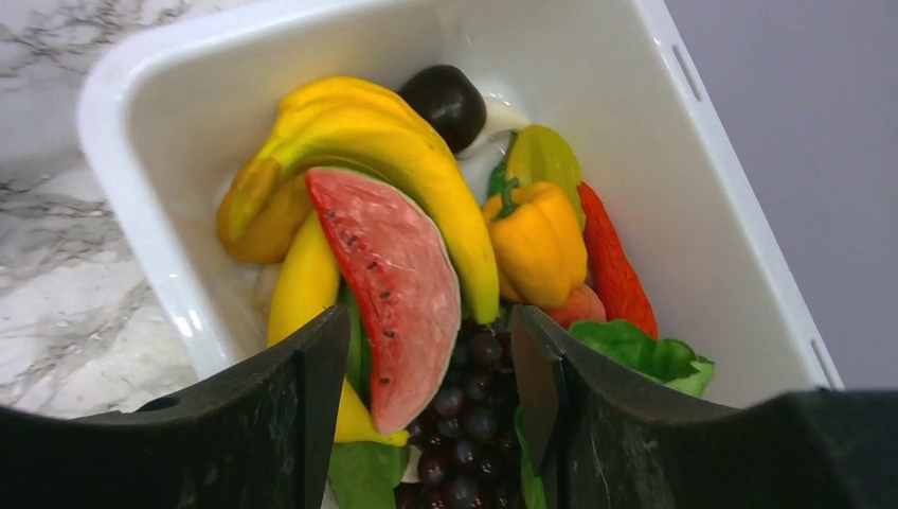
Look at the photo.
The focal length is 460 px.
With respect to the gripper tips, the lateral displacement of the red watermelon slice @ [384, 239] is 3.0 cm to the left.
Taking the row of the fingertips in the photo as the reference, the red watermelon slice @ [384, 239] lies above it.
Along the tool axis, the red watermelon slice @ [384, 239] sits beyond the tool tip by 9.0 cm.
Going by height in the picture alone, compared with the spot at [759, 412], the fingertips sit higher.
